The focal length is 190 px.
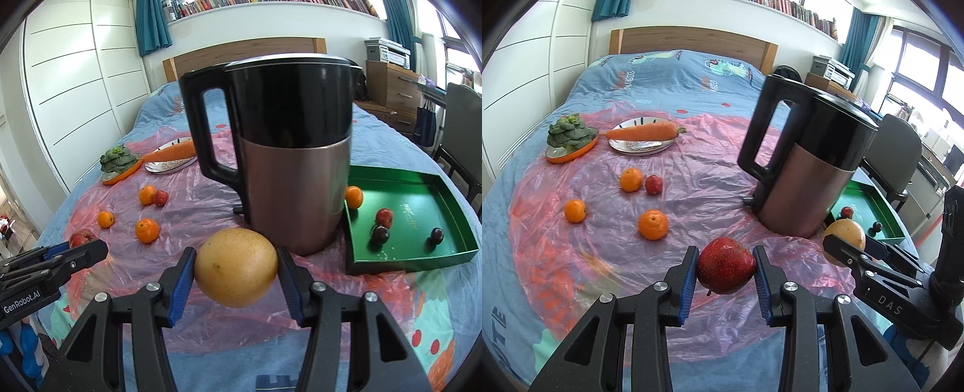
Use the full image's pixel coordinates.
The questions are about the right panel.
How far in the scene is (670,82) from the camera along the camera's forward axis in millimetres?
864

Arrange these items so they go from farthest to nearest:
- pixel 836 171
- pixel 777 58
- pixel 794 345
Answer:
pixel 777 58 > pixel 836 171 > pixel 794 345

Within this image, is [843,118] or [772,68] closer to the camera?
[843,118]

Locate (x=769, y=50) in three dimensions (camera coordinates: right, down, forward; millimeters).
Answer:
(434, -1450, 1271)

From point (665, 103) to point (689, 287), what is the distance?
0.767 meters

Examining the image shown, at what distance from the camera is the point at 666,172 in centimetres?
35.2

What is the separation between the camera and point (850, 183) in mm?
473

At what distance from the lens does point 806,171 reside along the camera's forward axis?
9.23 inches

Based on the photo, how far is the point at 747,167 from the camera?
10.41 inches

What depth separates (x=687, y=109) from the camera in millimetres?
634

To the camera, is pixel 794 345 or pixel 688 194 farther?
pixel 688 194

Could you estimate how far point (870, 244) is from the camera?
15.6 centimetres

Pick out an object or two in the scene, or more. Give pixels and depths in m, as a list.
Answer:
- pink plastic sheet [711, 181]: 0.353 m
- speckled red apple [725, 265]: 0.097 m

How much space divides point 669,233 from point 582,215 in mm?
154

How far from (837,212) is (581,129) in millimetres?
686

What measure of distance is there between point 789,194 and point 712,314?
0.660 ft

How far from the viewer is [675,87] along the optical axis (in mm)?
859

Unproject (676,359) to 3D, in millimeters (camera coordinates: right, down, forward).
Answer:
(-52, 172, 147)
